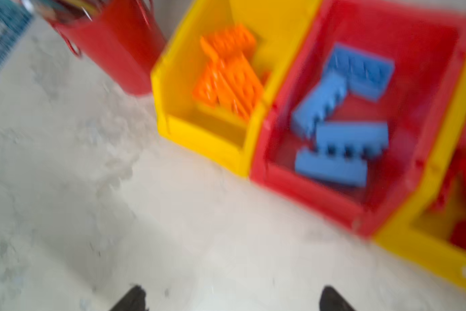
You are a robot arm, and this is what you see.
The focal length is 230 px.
Is the red bin at pixel (120, 39) within 200 millimeters of the gripper fingertips along a straight line? Format: JSON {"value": false}
Horizontally, relative to the orange lego at pixel (230, 42), is the red bin at pixel (120, 39) left or right in the picture? Format: JSON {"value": "left"}
